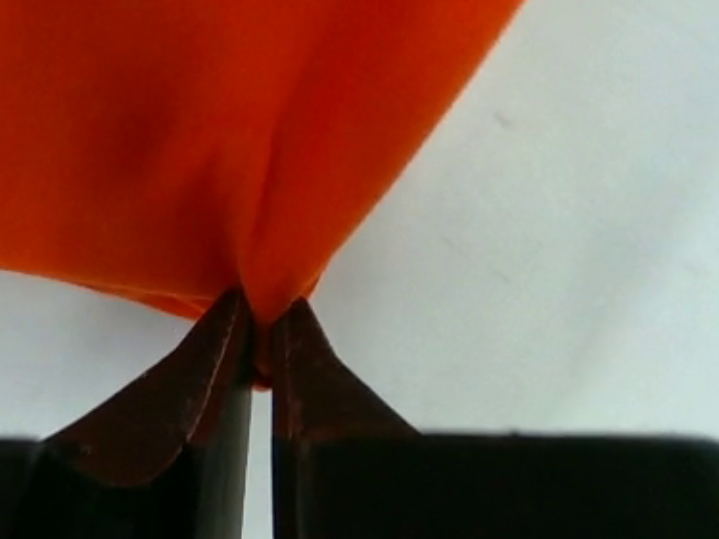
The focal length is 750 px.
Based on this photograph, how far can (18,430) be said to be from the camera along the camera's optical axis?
0.164m

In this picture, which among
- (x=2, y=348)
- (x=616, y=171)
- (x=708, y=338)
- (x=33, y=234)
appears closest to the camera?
(x=33, y=234)

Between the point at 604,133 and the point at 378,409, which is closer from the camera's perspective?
the point at 378,409

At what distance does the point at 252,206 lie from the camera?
0.443 ft

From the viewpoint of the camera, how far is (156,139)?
12.9cm

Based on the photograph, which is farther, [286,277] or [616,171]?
[616,171]

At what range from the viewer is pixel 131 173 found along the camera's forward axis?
131 millimetres

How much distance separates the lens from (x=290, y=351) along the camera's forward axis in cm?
10.8

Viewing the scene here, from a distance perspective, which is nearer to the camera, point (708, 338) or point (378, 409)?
point (378, 409)

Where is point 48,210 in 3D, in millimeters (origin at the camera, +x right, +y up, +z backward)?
(-56, 11, -131)

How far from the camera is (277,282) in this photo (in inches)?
5.33

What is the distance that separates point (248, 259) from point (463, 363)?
7.9cm

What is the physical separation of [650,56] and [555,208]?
0.128 ft

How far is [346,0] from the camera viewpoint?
0.124 meters

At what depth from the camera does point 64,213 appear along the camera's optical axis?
132 millimetres

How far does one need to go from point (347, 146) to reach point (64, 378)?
84 millimetres

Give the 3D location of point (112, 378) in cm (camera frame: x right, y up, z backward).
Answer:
(-5.5, -2.4, -16.5)

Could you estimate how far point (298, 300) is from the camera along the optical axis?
0.136 meters

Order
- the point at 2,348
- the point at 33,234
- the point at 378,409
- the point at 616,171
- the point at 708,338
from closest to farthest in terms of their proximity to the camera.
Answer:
the point at 378,409 → the point at 33,234 → the point at 2,348 → the point at 616,171 → the point at 708,338

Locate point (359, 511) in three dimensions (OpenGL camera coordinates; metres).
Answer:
(0.000, -0.012, -0.039)

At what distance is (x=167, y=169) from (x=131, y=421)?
0.061 m

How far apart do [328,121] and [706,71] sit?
0.096m
